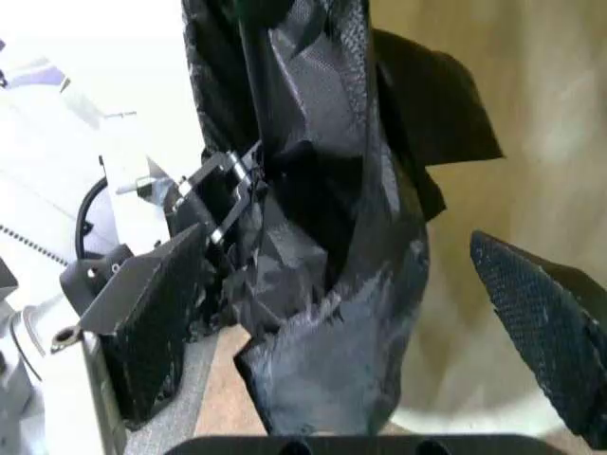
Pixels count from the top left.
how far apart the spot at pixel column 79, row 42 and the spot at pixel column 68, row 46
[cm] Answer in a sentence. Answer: A straight line from the spot at pixel column 79, row 42 to the spot at pixel column 68, row 46 would be 3.3 cm long.
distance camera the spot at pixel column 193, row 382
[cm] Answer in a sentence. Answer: The distance from the camera to the spot at pixel column 193, row 382 is 82.6 cm.
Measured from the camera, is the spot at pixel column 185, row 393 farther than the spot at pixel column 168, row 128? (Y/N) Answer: Y
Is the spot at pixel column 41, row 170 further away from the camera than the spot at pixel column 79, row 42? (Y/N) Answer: Y
